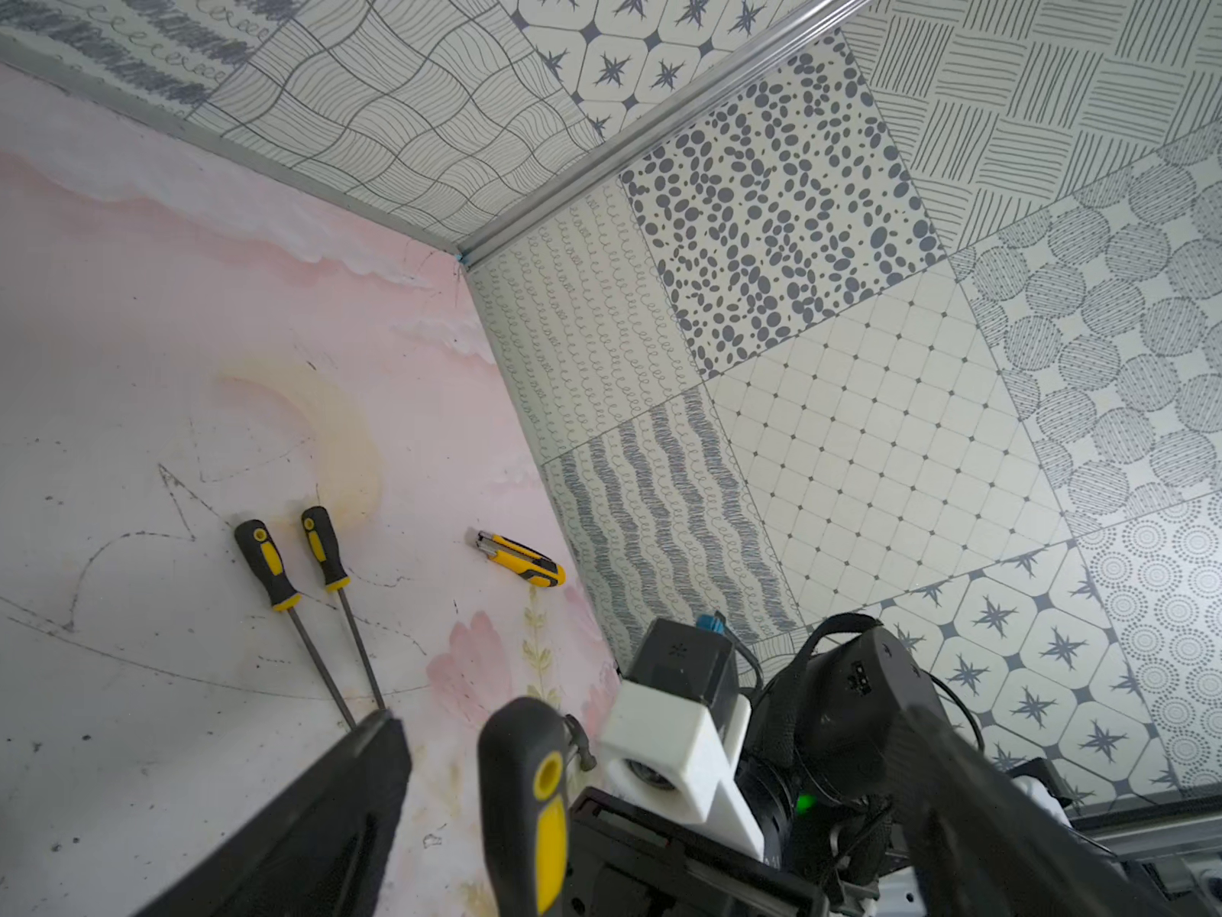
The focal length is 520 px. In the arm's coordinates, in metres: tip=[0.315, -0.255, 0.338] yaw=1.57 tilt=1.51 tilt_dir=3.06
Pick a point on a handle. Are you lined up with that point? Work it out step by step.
Handle: at (524, 737)
Where the gripper would land if lowered straight down: (547, 776)
Gap right in the image ≈ -0.010 m
Gap up in the image ≈ 0.002 m
Image right, in the arm's axes = (cos(yaw), sin(yaw)) = (cos(1.57), sin(1.57)) = (0.001, 1.000)
Image up, in the arm's axes = (-sin(yaw), cos(yaw)) = (-1.000, 0.001)
Move = gap right × image right + gap up × image up = -0.010 × (0.001, 1.000) + 0.002 × (-1.000, 0.001) = (-0.002, -0.010) m
Goal = tip + move = (0.315, -0.255) + (-0.002, -0.010) = (0.313, -0.265) m
Distance to move = √((-0.002)² + (-0.010)²) = 0.010 m
Lined up (within 0.02 m)? 0.010 < 0.02, so yes
